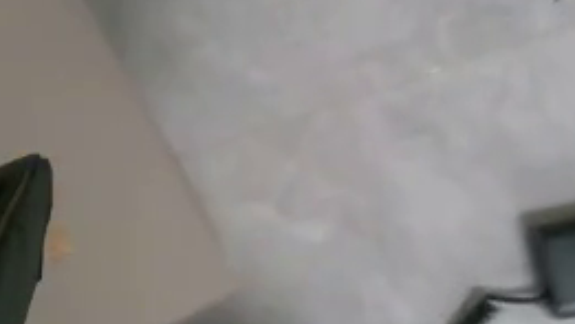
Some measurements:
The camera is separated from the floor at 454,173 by 802 millimeters.
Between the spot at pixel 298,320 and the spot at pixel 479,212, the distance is 234 millimeters.
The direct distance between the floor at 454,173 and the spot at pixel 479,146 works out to 40 millimeters.
